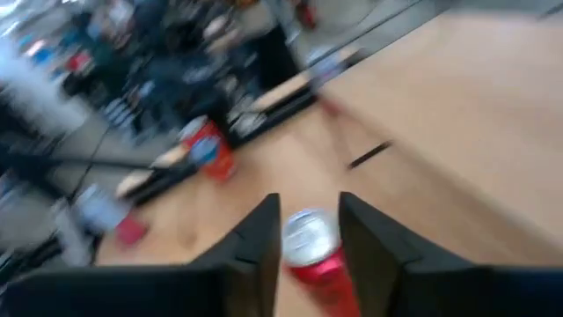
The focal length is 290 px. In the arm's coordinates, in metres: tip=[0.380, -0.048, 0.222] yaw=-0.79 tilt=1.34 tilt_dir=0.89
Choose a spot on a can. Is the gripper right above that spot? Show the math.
Can: at (202, 137)
Where the gripper would land: (367, 309)
Error right in the image ≈ -0.218 m
Error up in the image ≈ 0.365 m
Image right, in the arm's axes = (cos(yaw), sin(yaw)) = (cos(-0.79), sin(-0.79)) = (0.704, -0.710)
Image up, in the arm's axes = (-sin(yaw), cos(yaw)) = (0.710, 0.704)
Move = error right × image right + error up × image up = -0.218 × (0.704, -0.710) + 0.365 × (0.710, 0.704) = (0.106, 0.412) m
Goal = tip + move = (0.380, -0.048) + (0.106, 0.412) = (0.486, 0.364) m
Length of the move = √(0.106² + 0.412²) = 0.425 m
Lined up (within 0.02 m)? 0.425 ≥ 0.02, so no
